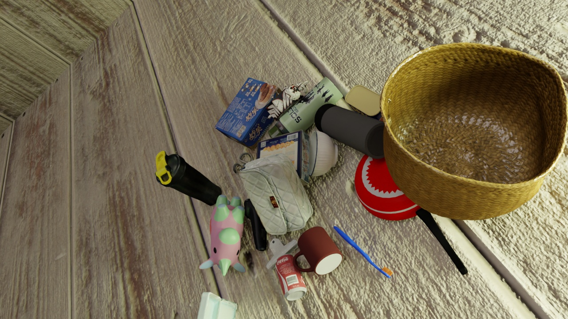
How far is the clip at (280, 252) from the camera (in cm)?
101.1
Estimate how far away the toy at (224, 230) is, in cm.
109.2
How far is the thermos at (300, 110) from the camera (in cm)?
115.9
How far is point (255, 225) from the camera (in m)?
1.06
